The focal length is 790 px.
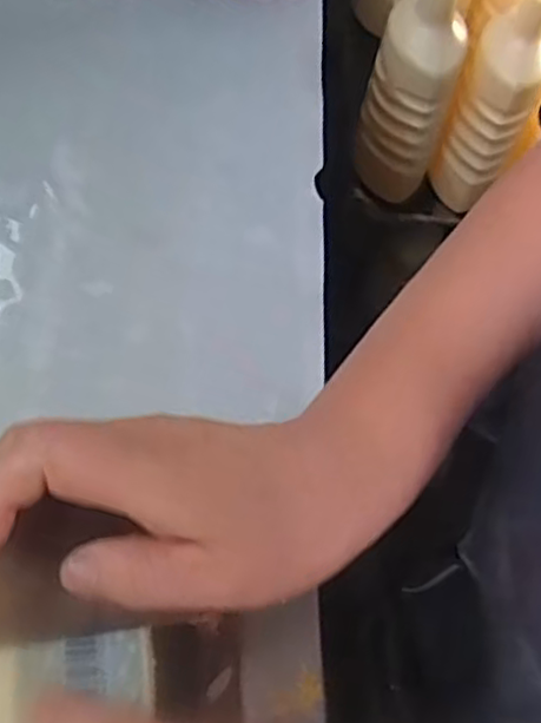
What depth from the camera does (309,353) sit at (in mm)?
457

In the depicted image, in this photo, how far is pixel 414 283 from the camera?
359mm

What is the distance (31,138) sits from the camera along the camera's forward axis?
1.761 ft

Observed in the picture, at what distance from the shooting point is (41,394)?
1.432ft

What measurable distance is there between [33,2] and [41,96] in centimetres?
7.0

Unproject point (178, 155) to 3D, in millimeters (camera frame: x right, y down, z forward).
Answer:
(-61, -135, 520)

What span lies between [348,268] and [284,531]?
0.782 meters

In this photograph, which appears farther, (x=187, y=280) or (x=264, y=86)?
(x=264, y=86)

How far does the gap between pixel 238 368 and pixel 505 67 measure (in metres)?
0.385

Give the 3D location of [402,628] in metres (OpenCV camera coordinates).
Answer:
(0.057, 0.116, 0.340)

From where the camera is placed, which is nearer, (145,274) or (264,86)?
(145,274)

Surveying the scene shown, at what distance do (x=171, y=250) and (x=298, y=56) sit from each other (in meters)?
0.175

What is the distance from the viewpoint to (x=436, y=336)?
0.329 meters

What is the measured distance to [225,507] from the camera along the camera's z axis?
0.260 m

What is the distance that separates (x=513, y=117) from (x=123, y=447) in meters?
0.549

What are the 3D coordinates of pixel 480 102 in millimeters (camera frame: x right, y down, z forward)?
(179, -221, 681)

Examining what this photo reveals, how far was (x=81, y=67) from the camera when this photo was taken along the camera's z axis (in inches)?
21.52

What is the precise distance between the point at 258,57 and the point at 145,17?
0.085 metres

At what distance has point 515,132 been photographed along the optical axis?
2.274 ft

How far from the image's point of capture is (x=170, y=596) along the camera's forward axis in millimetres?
261
